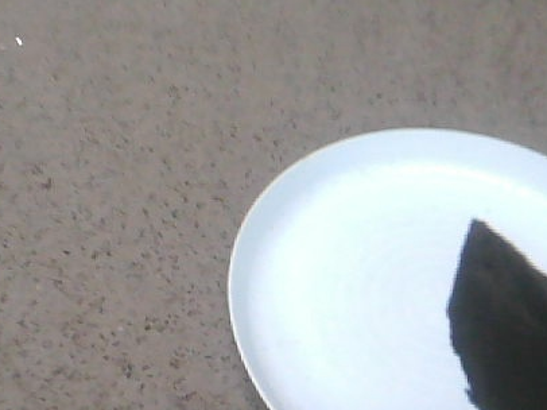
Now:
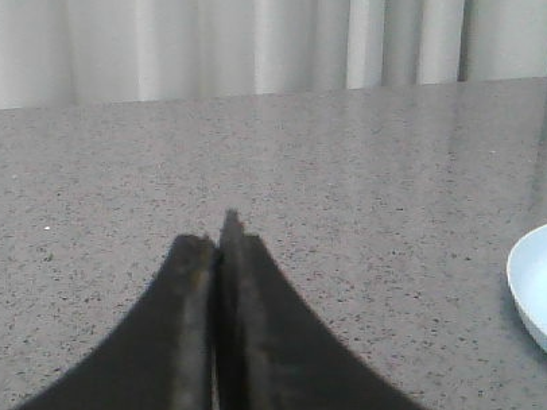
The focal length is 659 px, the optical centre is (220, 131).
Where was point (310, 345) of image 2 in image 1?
on the gripper
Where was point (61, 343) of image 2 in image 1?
[70, 327]
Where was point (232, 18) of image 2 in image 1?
out of view
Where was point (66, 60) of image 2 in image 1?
out of view
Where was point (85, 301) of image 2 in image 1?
[98, 258]
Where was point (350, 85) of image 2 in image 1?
out of view
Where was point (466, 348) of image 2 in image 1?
out of view
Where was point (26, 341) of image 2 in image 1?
[28, 324]
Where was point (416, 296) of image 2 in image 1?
hidden
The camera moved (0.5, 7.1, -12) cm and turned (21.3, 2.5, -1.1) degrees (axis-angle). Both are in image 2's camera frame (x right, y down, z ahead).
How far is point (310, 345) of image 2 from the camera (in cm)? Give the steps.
Match in image 1: it moves with the camera, so can't triangulate
Estimated depth ≈ 8.1 cm
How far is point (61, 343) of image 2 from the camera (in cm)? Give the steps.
Match in image 1: (70, 327)
Lens distortion: small
Corrected for the turn = (70, 327) rotated by (-21.3, -2.5, 1.1) degrees = (-4, 644)
Shift in y = 644 - 343 = 301 px
Pixels from centre = 644 - 131 = 513 px
Depth = (focal length · move down - pixels from centre · move ahead) / shift = (659 · 7.1 - 513 · (-12)) / 301 = (4678.9 - (-6156)) / 301 = 10834.9 / 301 = 36.0 cm
